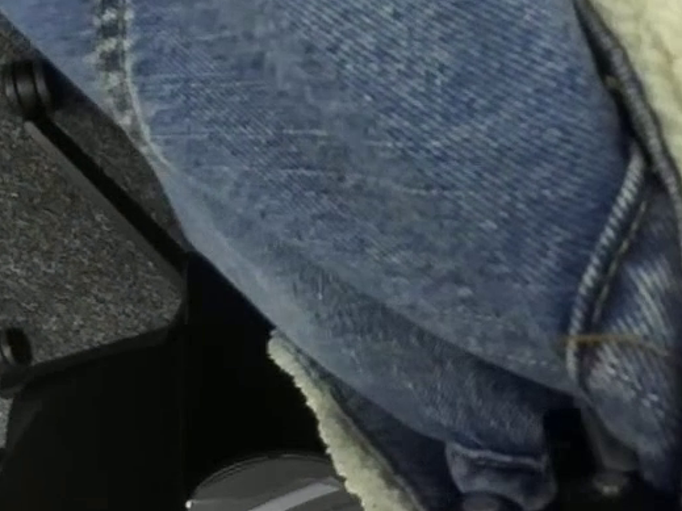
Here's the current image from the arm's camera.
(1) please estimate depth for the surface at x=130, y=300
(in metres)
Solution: About 1.326 metres from the camera.
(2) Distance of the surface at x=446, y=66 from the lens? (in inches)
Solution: About 5.0 inches.
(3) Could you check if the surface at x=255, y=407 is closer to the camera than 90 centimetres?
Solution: yes
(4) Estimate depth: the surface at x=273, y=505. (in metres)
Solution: The surface at x=273, y=505 sits about 0.516 metres away.
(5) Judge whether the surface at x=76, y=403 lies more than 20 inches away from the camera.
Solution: yes
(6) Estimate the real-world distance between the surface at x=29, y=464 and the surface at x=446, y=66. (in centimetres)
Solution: About 58.8 centimetres apart.
